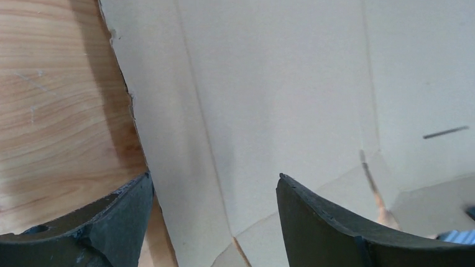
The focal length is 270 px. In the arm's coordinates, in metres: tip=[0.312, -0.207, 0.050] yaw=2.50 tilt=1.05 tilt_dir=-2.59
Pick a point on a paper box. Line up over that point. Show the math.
Paper box: at (279, 83)
Where the gripper would land: (181, 175)
Error right in the picture: about 0.090 m
Error up in the picture: about 0.078 m
Picture right, in the arm's axes = (cos(yaw), sin(yaw)) = (cos(2.50), sin(2.50)) = (-0.801, 0.598)
Picture up, in the arm's axes = (-sin(yaw), cos(yaw)) = (-0.598, -0.801)
Move = error right * picture right + error up * picture up = 0.090 * (-0.801, 0.598) + 0.078 * (-0.598, -0.801) = (-0.119, -0.009) m
Goal = tip + move = (0.312, -0.207) + (-0.119, -0.009) = (0.193, -0.216) m
Distance to move = sqrt((-0.119)^2 + (-0.009)^2) = 0.119 m
Already lined up (within 0.02 m)? 0.119 >= 0.02, so no
